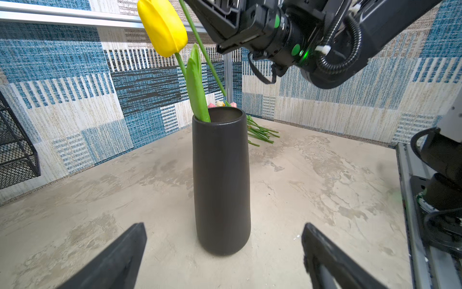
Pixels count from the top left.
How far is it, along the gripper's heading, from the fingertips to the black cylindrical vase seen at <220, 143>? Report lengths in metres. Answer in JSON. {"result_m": 0.11}
